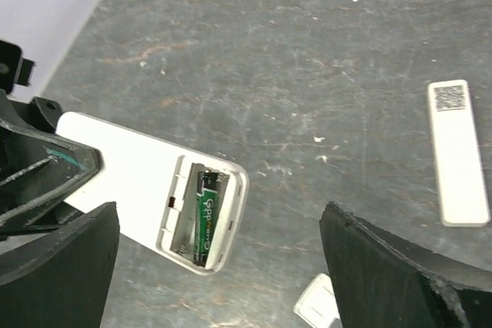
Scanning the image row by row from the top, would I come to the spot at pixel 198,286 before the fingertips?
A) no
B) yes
A
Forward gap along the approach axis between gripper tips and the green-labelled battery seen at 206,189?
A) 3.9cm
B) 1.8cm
B
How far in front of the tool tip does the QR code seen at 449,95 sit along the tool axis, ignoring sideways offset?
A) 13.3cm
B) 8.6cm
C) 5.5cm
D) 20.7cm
D
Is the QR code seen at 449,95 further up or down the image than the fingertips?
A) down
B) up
B
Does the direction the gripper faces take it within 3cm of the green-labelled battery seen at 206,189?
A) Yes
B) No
A
